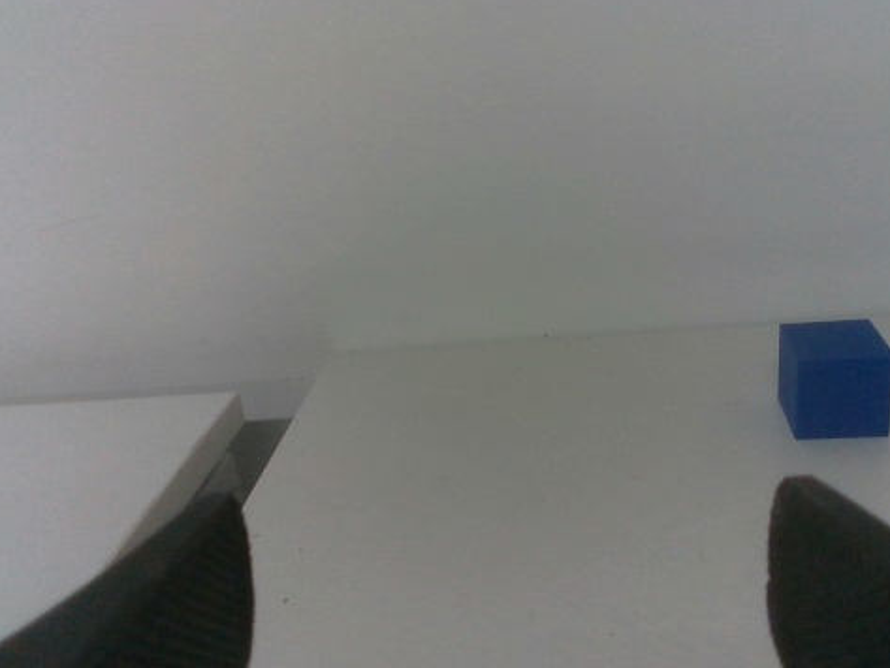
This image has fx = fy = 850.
> Looking at the image, how far left or right of the fingertips is the blue cube @ (834,354)?
a. right 19.0 cm
b. left 19.0 cm
a
> Determine if the end effector, advanced 50 cm along its pointing direction, would still be short of the blue cube @ (834,354).
a. No
b. Yes
a
